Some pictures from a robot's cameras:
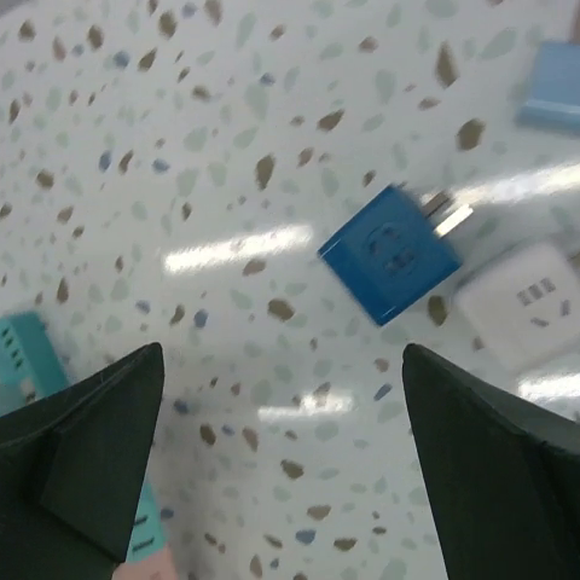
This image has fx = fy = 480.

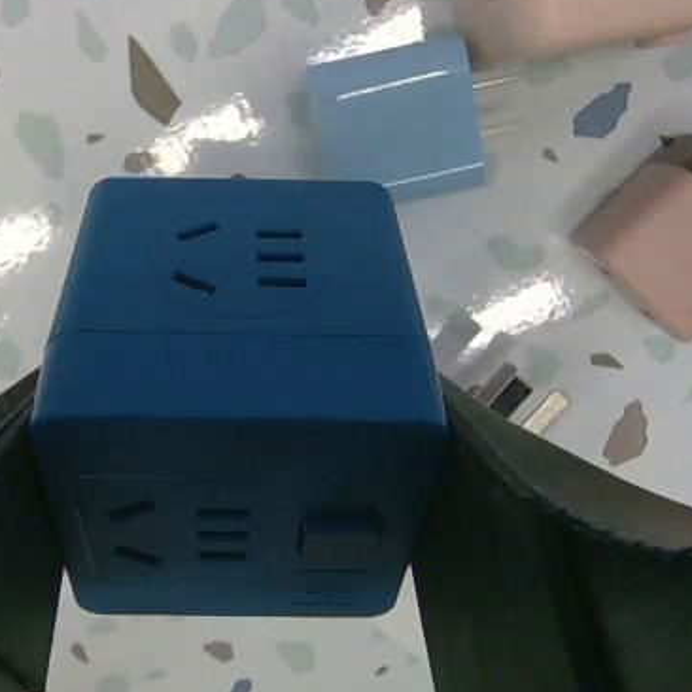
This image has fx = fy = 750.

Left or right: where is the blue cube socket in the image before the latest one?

Right.

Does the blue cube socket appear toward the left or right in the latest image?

Left.

